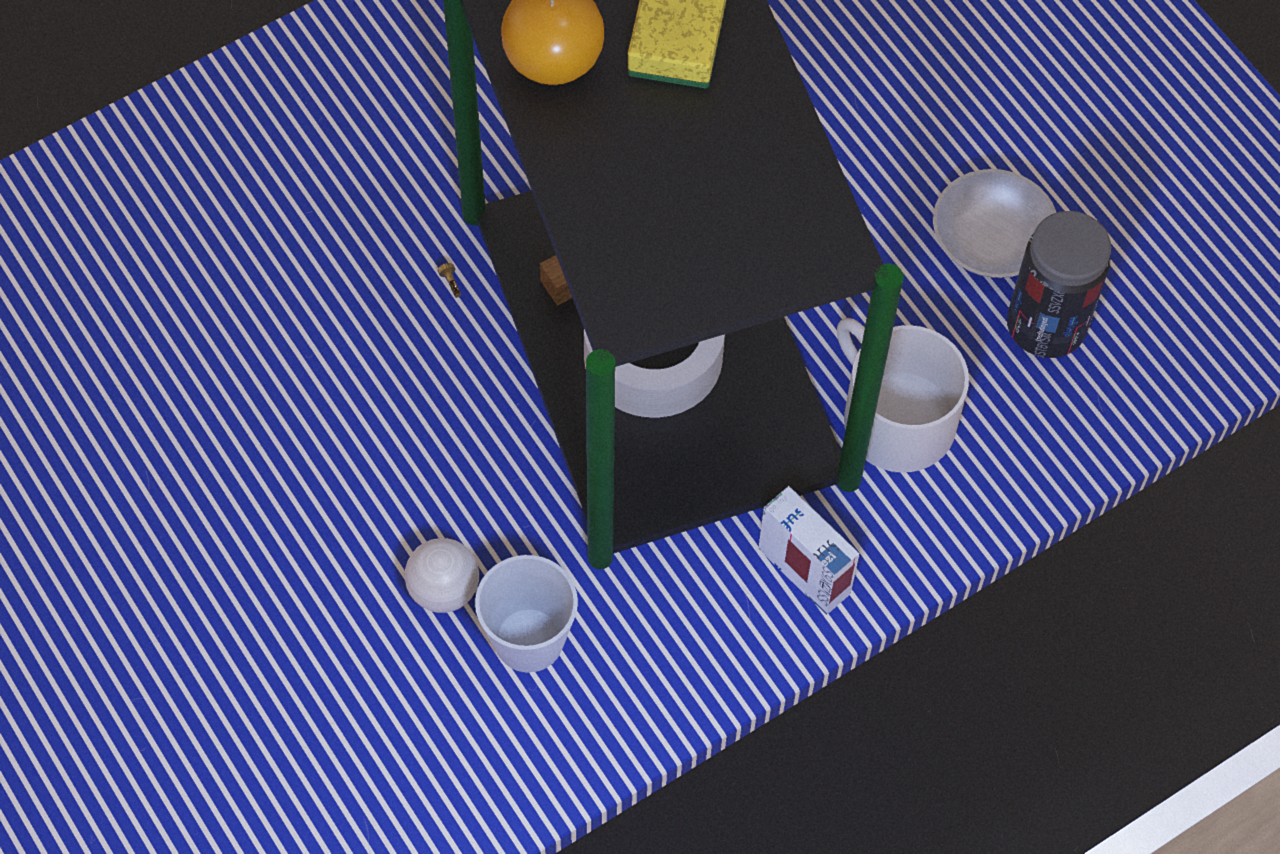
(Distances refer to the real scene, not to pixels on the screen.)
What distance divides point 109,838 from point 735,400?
1.937 feet

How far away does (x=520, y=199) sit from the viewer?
2.185m

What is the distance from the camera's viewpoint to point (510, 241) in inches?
85.32

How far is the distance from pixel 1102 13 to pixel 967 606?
0.853 meters

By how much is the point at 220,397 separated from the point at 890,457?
1.760ft

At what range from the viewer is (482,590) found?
196.4 centimetres

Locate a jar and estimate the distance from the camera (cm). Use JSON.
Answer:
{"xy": [1059, 284], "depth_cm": 203.8}

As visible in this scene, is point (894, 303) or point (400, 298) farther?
point (400, 298)

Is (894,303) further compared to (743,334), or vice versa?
(743,334)

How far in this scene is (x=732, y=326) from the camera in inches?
70.23

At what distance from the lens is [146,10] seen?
327.6 cm

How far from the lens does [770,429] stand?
6.869ft

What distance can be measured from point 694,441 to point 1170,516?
1062mm

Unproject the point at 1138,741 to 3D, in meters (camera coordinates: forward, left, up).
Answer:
(2.868, -0.541, -0.342)

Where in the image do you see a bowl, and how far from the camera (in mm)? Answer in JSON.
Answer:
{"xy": [989, 220], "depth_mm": 2193}

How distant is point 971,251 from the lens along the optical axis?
7.151 ft

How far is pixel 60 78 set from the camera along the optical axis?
3230 millimetres

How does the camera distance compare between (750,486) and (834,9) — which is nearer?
(750,486)

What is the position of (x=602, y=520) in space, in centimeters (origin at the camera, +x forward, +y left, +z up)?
(197.0, 2.8, -7.0)
